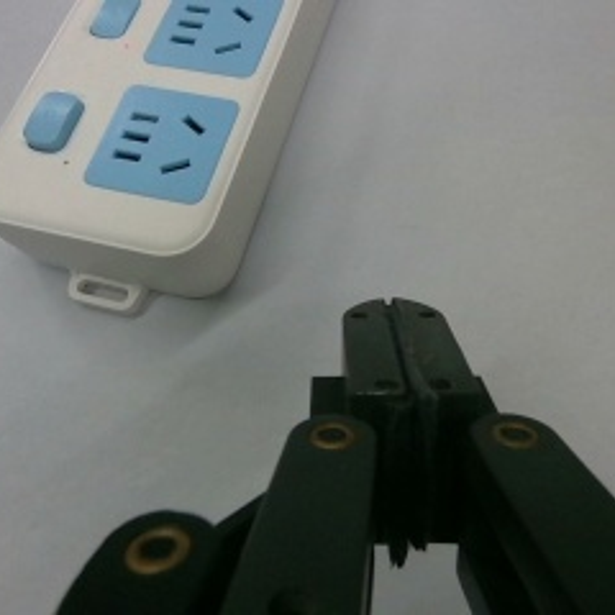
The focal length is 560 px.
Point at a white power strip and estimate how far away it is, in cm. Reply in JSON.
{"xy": [119, 185], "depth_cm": 14.5}
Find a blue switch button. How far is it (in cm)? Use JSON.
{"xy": [57, 108], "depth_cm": 15.3}
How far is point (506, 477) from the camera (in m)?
0.064
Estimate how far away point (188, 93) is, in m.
0.155
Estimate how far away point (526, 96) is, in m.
0.187
